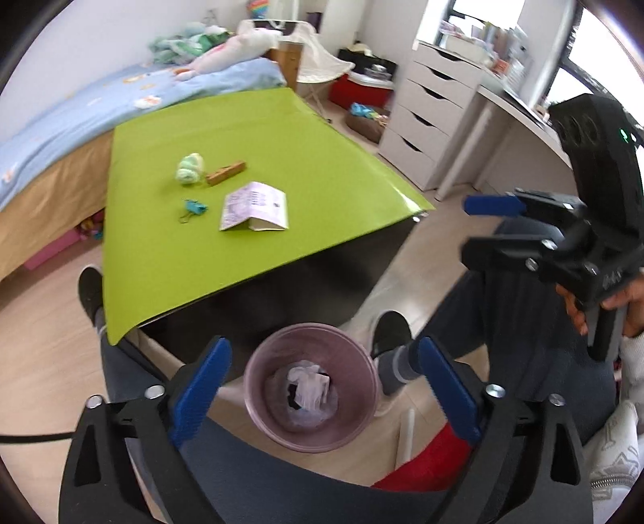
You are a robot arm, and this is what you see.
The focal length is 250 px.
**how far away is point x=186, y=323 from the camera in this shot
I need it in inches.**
Depth: 8.7 in.

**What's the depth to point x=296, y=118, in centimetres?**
The camera is 45.6 cm from point x=296, y=118.

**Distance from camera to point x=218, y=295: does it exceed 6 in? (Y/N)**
Y.

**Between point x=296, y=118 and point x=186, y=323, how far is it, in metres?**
That's roughly 0.457 m.

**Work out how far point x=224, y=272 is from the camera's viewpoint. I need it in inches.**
About 8.8 in from the camera.

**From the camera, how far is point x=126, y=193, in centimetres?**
Roughly 25.7 cm.

